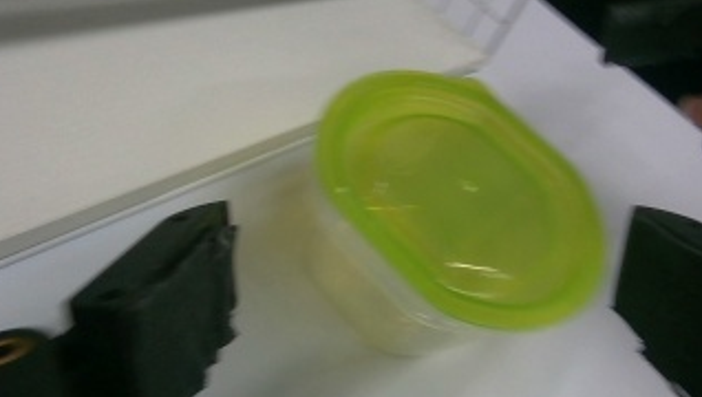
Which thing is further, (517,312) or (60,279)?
(60,279)

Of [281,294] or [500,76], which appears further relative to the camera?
[500,76]

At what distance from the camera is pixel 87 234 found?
0.547ft

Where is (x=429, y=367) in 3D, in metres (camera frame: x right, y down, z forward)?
(0.030, 0.064, 0.178)

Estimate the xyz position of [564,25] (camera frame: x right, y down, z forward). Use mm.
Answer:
(206, -168, 455)

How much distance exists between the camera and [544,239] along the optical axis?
0.510 ft

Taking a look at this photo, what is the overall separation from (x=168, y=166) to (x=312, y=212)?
59mm

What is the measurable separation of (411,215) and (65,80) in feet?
0.459

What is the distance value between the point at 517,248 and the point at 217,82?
0.144 metres

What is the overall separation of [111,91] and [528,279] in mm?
166

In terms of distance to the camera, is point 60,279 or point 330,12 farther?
point 330,12

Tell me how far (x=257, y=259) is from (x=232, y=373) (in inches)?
1.74

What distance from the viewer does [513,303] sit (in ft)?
0.437

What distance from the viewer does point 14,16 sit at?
0.645 ft

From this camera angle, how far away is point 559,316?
13.3 centimetres

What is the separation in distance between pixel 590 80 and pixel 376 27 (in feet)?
0.707

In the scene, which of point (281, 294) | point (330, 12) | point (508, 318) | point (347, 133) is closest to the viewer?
point (508, 318)

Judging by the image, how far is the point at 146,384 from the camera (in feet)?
0.220

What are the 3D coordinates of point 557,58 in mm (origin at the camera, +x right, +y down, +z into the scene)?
(176, -119, 400)

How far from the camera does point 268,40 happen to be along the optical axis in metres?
0.245

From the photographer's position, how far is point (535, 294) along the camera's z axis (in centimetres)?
13.8

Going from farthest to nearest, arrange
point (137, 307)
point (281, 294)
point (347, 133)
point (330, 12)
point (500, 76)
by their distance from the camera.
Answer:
point (500, 76), point (330, 12), point (281, 294), point (347, 133), point (137, 307)

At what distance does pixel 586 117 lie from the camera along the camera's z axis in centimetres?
35.0
